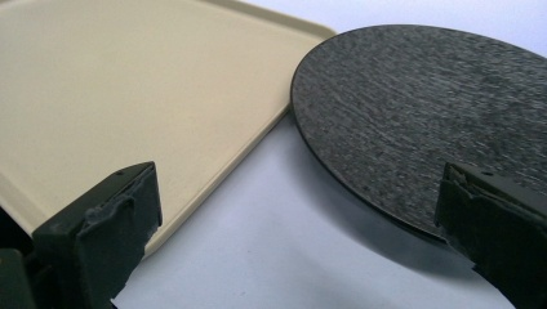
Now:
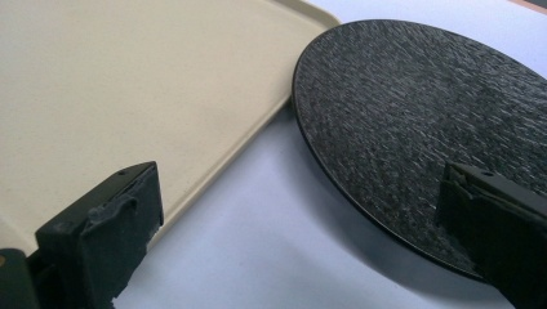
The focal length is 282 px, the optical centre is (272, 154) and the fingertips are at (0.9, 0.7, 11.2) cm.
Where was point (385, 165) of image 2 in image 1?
[384, 156]
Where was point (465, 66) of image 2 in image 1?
[465, 58]
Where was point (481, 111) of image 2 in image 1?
[485, 98]
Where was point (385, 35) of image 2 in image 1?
[380, 39]
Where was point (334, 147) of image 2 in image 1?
[332, 143]
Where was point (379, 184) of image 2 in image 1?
[378, 173]
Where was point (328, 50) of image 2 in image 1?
[324, 59]
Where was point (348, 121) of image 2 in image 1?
[346, 119]
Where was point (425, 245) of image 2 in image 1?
[420, 222]
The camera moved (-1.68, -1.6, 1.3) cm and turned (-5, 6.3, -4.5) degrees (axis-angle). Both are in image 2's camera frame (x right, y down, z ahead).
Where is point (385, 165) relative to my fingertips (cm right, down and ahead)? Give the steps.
Match in image 1: (384, 156)
Lens distortion: small
Without the rotation = (384, 156) rotated by (5, -6.3, 4.5) degrees = (350, 139)
Shift in x = 350 − 385 = -35 px
Pixels from centre = 350 − 272 = 78 px
Depth = (focal length × move right − pixels from centre × move ahead) / shift = (282 × (-1.68) − 78 × 1.3) / (-35) = (-473.76 − 101.4) / (-35) = -575.16 / (-35) = 16.4 cm
Right of the camera = (x − centre x) × depth / focal length = (385 − 272) × 16.4 / 282 = 6.6 cm
Down from the camera = (y − centre y) × depth / focal length = (165 − 154) × 16.4 / 282 = 0.6 cm
Offset = (right, down, depth) − fingertips = (6.6, 0.6, 16.4) − (0.9, 0.7, 11.2) = (5.7, -0.1, 5.2) cm
Is that point where the fingertips would close? no
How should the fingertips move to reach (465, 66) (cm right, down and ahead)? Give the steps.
Match in image 1: (465, 58)
Lens distortion: small
Without the rotation = (465, 58) rotated by (5, -6.3, 4.5) degrees = (435, 51)
Shift in x = 435 − 465 = -30 px
Pixels from centre = 435 − 272 = 163 px
Depth = (focal length × move right − pixels from centre × move ahead) / shift = (282 × (-1.68) − 163 × 1.3) / (-30) = (-473.76 − 211.9) / (-30) = -685.66 / (-30) = 22.9 cm
Right of the camera = (x − centre x) × depth / focal length = (465 − 272) × 22.9 / 282 = 15.7 cm
Down from the camera = (y − centre y) × depth / focal length = (66 − 154) × 22.9 / 282 = -7.1 cm
Offset = (right, down, depth) − fingertips = (15.7, -7.1, 22.9) − (0.9, 0.7, 11.2) = (14.8, -7.8, 11.7) cm
Is that point where the fingertips would close? no
